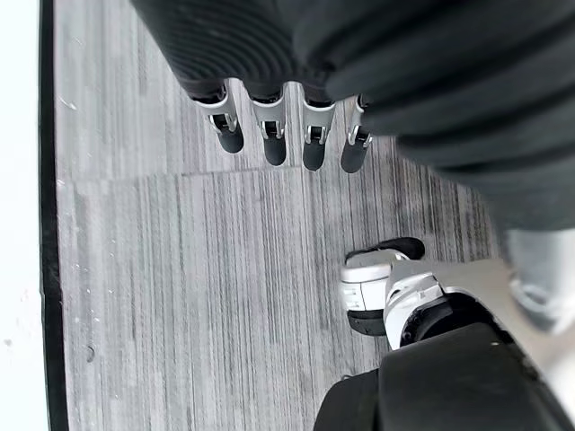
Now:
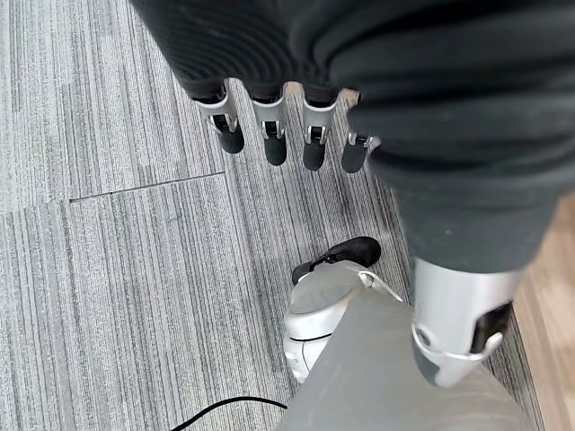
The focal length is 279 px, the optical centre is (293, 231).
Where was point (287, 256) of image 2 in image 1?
[343, 242]
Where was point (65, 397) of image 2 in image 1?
[168, 320]
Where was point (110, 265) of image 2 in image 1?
[208, 228]
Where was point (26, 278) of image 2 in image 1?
[146, 230]
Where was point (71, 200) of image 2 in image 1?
[183, 174]
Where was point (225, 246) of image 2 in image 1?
[294, 226]
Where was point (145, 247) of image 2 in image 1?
[234, 219]
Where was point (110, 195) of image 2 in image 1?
[212, 174]
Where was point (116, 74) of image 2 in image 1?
hidden
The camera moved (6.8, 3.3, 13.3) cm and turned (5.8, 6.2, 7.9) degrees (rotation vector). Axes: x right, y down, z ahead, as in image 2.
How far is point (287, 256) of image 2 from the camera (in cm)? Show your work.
Same point in image 1: (343, 242)
Lens distortion: small
Corrected for the turn = (343, 242) rotated by (-5.8, -6.2, -7.9) degrees = (316, 265)
Disparity in x = 316 - 287 = 29 px
Pixels from centre = 316 - 293 = 23 px
Depth = (focal length * move right - pixels from centre * move ahead) / disparity = (279 * 6.8 - 23 * 13.3) / 29 = (1897.2 - 305.9) / 29 = 1591.3 / 29 = 54.9 cm
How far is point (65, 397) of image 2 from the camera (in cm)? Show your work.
Same point in image 1: (168, 320)
Lens distortion: small
Corrected for the turn = (168, 320) rotated by (-5.8, -6.2, -7.9) degrees = (141, 379)
Disparity in x = 141 - 65 = 76 px
Pixels from centre = 141 - 293 = -152 px
Depth = (focal length * move right - pixels from centre * move ahead) / disparity = (279 * 6.8 - (-152) * 13.3) / 76 = (1897.2 - (-2021.6)) / 76 = 3918.8 / 76 = 51.6 cm
